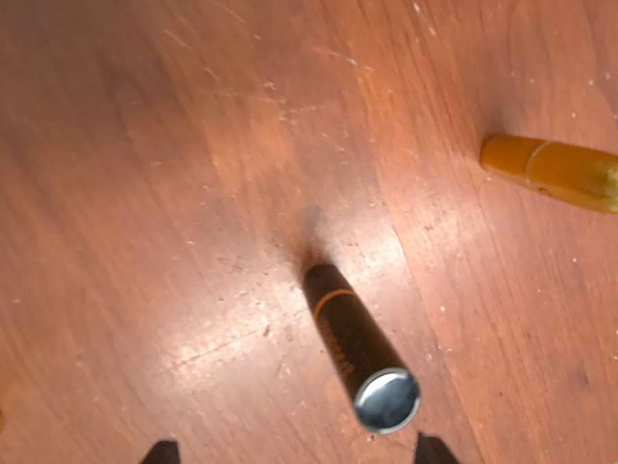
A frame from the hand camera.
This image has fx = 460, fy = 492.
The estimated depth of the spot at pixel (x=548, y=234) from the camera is 23 cm.
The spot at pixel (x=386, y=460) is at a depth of 24 cm.
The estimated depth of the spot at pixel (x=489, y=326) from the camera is 23 cm.
